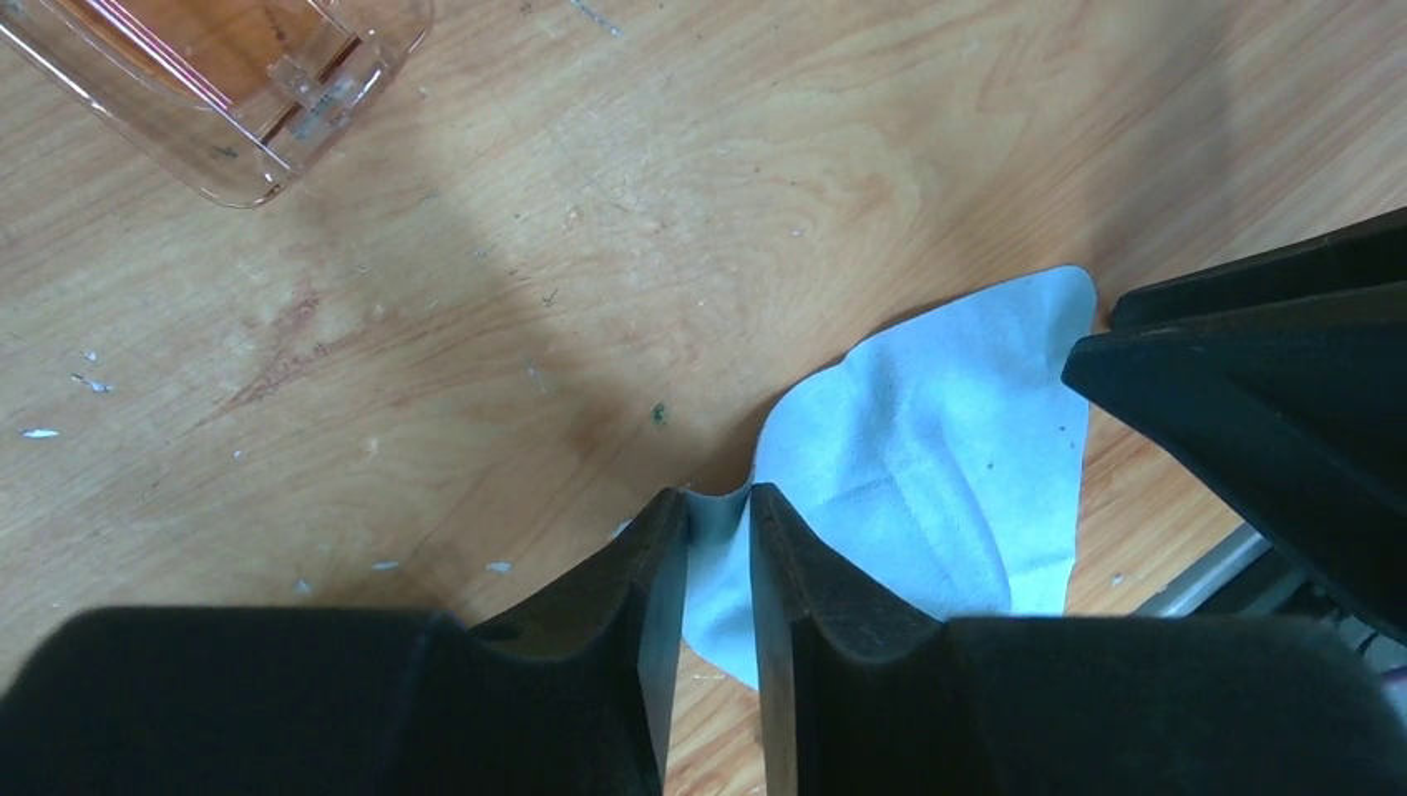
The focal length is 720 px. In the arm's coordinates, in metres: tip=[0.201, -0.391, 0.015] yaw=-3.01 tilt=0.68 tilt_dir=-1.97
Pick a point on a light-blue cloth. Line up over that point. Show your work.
Light-blue cloth: pixel (929, 450)
Going straight down, the gripper lands at: (703, 484)
Error right in the image: about 0.055 m
Error up in the image: about 0.003 m
Image right, in the arm's axes = (cos(yaw), sin(yaw)) = (cos(-3.01), sin(-3.01)) = (-0.991, -0.131)
Image up, in the arm's axes = (-sin(yaw), cos(yaw)) = (0.131, -0.991)
Move = error right * image right + error up * image up = 0.055 * (-0.991, -0.131) + 0.003 * (0.131, -0.991) = (-0.054, -0.010) m
Goal = tip + move = (0.201, -0.391) + (-0.054, -0.010) = (0.147, -0.401) m
Distance to move = sqrt((-0.054)^2 + (-0.010)^2) = 0.055 m
Lined up before moving (within 0.02 m)? 0.055 >= 0.02, so no
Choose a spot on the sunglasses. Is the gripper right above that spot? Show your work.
Sunglasses: pixel (216, 75)
Going straight down, the gripper lands at: (703, 484)
Error right in the image: about -0.076 m
Error up in the image: about 0.076 m
Image right, in the arm's axes = (cos(yaw), sin(yaw)) = (cos(-3.01), sin(-3.01)) = (-0.991, -0.131)
Image up, in the arm's axes = (-sin(yaw), cos(yaw)) = (0.131, -0.991)
Move = error right * image right + error up * image up = -0.076 * (-0.991, -0.131) + 0.076 * (0.131, -0.991) = (0.085, -0.065) m
Goal = tip + move = (0.201, -0.391) + (0.085, -0.065) = (0.286, -0.456) m
Distance to move = sqrt(0.085^2 + (-0.065)^2) = 0.107 m
Lined up (within 0.02 m)? 0.107 >= 0.02, so no
